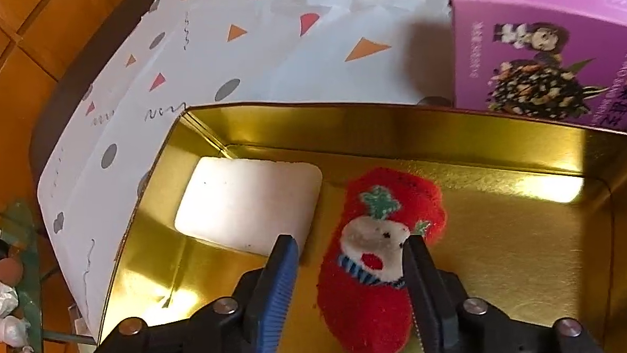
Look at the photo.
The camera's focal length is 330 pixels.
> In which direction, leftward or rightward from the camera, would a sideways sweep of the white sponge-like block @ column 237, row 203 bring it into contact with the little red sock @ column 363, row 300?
rightward
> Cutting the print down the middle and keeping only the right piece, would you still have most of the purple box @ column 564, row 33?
yes
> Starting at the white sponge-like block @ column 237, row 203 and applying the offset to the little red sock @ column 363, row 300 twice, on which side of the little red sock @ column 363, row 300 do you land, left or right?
right
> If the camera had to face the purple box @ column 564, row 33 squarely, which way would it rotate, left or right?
right
